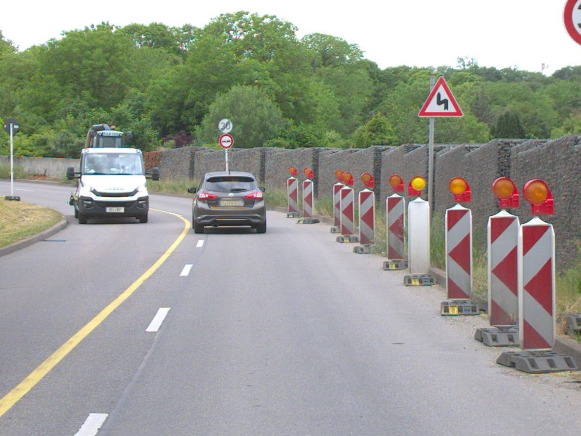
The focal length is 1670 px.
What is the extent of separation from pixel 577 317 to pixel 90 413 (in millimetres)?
5582

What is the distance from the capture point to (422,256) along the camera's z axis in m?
23.9

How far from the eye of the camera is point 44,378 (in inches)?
523

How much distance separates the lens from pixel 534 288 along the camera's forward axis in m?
15.7

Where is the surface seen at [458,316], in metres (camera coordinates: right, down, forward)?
(1.89, 1.10, 18.78)

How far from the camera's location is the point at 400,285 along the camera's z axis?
23913 millimetres

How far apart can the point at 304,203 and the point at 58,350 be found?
3555cm

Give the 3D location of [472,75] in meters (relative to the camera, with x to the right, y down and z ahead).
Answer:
(3.28, -2.55, 30.12)

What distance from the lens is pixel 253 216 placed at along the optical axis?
40233mm

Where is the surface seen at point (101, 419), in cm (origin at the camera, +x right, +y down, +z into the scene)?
(-125, 132, 1108)

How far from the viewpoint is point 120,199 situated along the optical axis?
48.2 metres

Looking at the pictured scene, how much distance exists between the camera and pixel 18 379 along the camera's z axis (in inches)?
519

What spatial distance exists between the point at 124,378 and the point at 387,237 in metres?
19.4

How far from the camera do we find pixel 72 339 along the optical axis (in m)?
16.5

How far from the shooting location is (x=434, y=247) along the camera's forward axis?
23.9 m
